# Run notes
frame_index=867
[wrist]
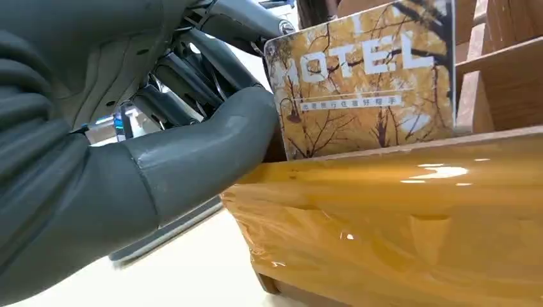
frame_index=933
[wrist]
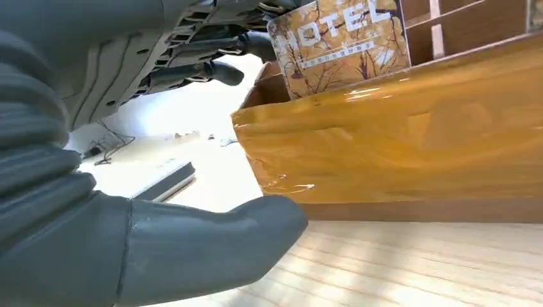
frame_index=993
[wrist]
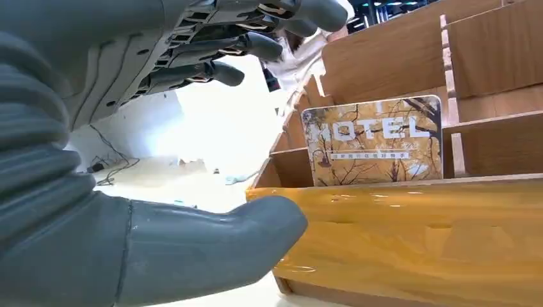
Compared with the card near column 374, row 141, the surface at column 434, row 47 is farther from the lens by 11.9 cm.
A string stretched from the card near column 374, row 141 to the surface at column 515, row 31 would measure 16.1 cm.
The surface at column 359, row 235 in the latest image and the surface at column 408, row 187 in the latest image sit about 3.2 cm from each other.
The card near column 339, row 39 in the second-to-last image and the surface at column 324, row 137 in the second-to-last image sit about 4.3 cm from each other.
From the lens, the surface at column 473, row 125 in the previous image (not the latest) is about 9.8 cm away.
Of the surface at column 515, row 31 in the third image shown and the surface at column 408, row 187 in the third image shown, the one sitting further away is the surface at column 515, row 31 in the third image shown.
